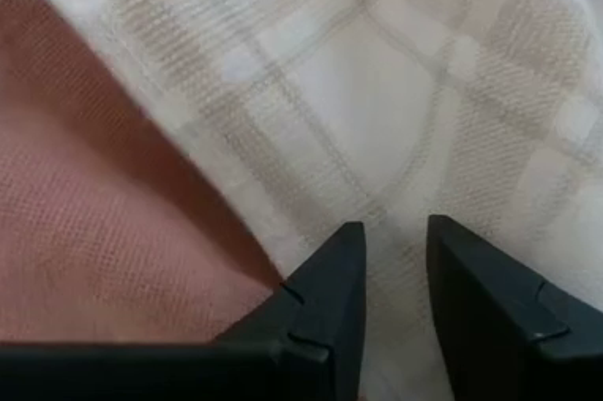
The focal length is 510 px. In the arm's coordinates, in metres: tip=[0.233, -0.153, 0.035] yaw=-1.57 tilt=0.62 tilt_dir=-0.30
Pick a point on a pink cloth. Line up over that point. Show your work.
Pink cloth: pixel (10, 182)
Going straight down, the gripper lands at: (385, 245)
Offset right in the image: about -0.078 m
Offset up in the image: about 0.011 m
Image right, in the arm's axes = (cos(yaw), sin(yaw)) = (cos(-1.57), sin(-1.57)) = (0.001, -1.000)
Image up, in the arm's axes = (-sin(yaw), cos(yaw)) = (1.000, 0.001)
Move = offset right * image right + offset up * image up = -0.078 * (0.001, -1.000) + 0.011 * (1.000, 0.001) = (0.011, 0.078) m
New position = tip + move = (0.233, -0.153) + (0.011, 0.078) = (0.244, -0.075) m
Length of the move = sqrt(0.011^2 + 0.078^2) = 0.079 m
Lined up before moving (within 0.02 m)? 0.079 >= 0.02, so no
